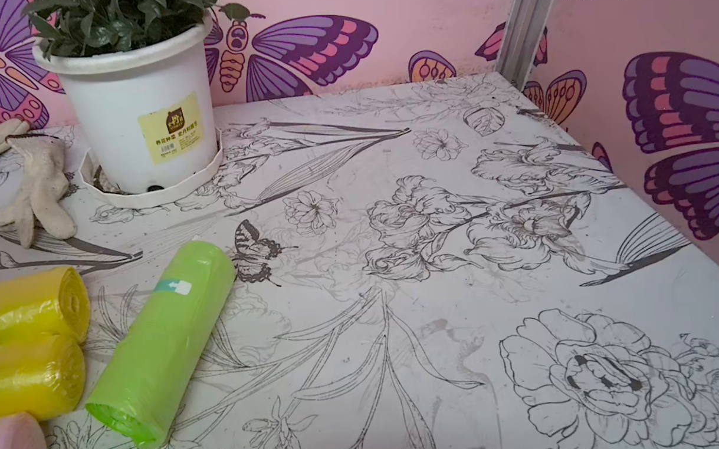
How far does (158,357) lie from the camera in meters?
0.22

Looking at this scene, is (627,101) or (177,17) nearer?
(177,17)

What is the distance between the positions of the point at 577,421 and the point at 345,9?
0.50m

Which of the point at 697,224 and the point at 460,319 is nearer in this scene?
the point at 460,319

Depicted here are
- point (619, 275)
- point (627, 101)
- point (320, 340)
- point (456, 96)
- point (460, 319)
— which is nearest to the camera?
point (320, 340)

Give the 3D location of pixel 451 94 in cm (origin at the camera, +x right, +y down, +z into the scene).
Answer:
(11.2, -15.7, 57.9)

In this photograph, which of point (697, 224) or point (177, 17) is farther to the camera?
point (697, 224)

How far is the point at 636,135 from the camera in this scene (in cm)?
50.2

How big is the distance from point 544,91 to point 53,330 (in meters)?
0.65

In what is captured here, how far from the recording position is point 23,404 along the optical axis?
193mm

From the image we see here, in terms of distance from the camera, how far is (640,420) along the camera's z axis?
269mm

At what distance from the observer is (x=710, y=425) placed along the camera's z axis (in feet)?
0.89

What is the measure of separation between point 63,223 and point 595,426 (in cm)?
44.5

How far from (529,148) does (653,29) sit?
0.14 meters

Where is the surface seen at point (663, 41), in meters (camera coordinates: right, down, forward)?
(0.278, -0.159, 0.469)

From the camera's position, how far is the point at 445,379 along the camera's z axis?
0.902 feet

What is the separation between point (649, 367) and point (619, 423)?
0.05 m

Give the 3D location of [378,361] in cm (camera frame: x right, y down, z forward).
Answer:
(1.1, 8.9, 27.8)

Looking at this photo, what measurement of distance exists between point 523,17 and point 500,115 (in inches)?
6.33

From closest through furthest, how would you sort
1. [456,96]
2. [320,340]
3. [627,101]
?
1. [320,340]
2. [627,101]
3. [456,96]

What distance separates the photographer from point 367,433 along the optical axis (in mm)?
242

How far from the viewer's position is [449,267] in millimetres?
349

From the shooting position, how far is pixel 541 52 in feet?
2.06
